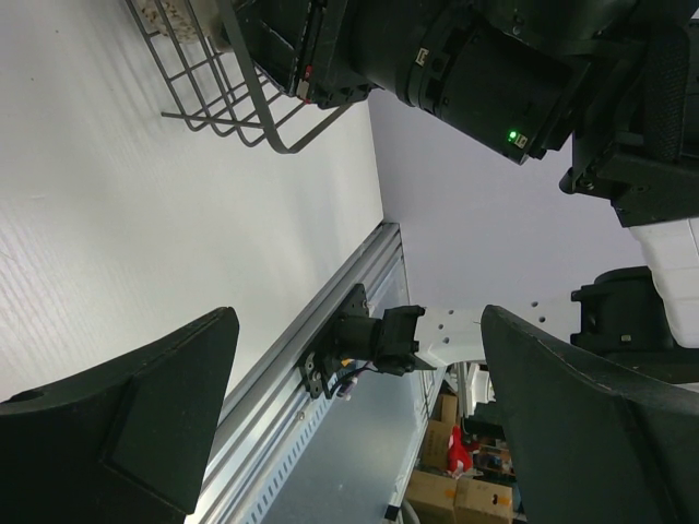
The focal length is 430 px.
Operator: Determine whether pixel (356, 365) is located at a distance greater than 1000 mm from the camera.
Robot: no
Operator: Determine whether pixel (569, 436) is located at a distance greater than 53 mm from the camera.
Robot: yes
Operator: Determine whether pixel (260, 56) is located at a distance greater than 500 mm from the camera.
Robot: no
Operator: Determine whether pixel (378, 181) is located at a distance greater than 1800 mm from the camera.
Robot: no
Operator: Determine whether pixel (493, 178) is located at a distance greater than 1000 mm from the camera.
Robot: no
